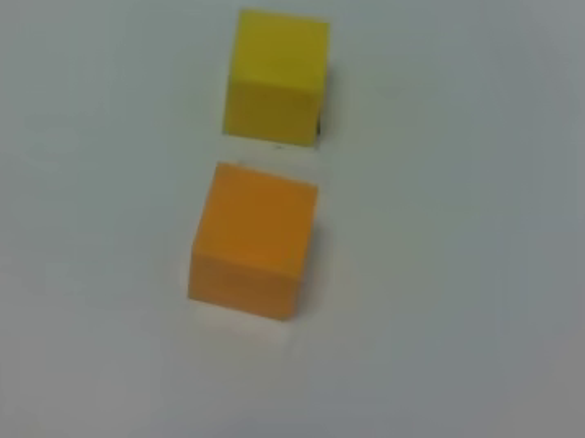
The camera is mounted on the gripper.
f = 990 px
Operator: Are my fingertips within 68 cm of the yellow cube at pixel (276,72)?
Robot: Yep.
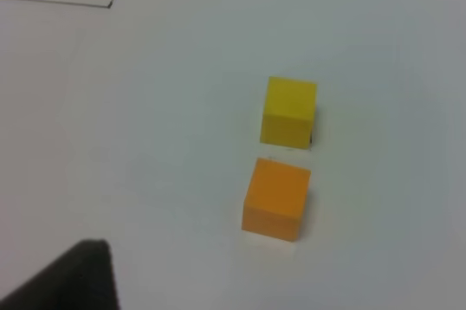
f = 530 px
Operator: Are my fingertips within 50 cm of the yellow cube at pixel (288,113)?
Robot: Yep.
